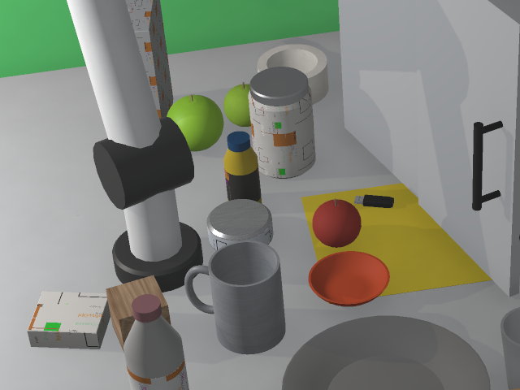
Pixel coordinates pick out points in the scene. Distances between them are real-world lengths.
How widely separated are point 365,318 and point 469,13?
1.246 feet

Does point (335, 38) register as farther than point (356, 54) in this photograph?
Yes

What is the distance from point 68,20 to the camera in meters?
2.19

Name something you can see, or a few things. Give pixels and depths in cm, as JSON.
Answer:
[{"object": "bottle", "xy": [153, 349], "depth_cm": 148.7}, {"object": "box", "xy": [70, 320], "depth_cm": 171.8}]

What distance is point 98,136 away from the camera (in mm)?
2081

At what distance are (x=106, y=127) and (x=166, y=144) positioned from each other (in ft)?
0.25

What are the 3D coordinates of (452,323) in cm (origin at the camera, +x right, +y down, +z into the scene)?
(23.1, 15.4, 170.2)

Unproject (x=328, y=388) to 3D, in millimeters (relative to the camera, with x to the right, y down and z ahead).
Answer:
(79, 222, 1626)

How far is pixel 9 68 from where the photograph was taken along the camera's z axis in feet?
7.30

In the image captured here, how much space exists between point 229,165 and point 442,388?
436mm

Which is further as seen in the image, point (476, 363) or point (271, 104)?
point (271, 104)

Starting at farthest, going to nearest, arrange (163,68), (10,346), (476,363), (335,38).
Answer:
(335,38)
(163,68)
(10,346)
(476,363)

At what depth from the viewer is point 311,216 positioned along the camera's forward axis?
1.89 meters

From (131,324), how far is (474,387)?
1.331 feet

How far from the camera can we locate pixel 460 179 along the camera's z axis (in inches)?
68.81

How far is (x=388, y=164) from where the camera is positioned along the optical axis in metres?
1.95

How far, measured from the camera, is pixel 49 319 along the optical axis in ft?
5.65

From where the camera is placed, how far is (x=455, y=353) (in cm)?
163.9
